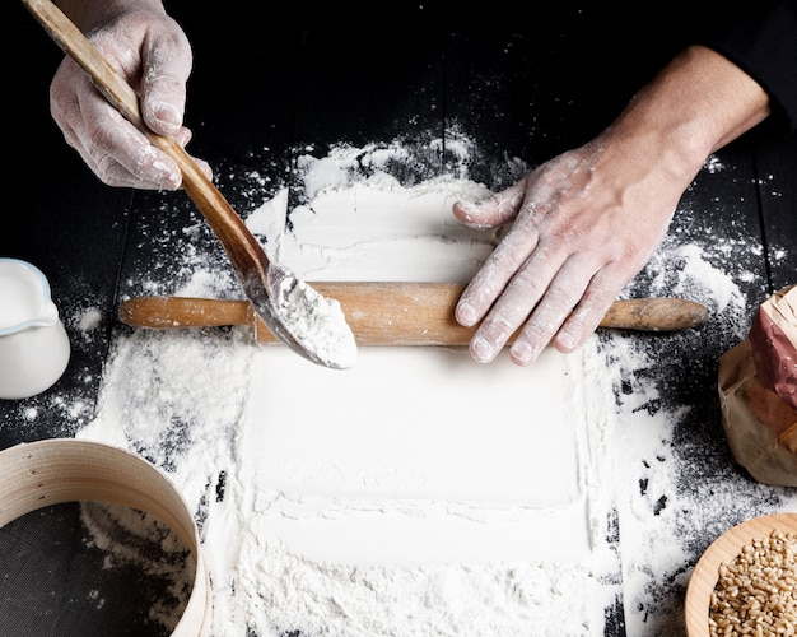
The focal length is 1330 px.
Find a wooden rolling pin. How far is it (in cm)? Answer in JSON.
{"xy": [394, 312], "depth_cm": 90.7}
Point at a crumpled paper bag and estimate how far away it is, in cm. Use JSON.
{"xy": [764, 393], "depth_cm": 85.6}
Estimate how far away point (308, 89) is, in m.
1.064
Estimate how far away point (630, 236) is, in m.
0.933
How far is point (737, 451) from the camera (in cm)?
89.6
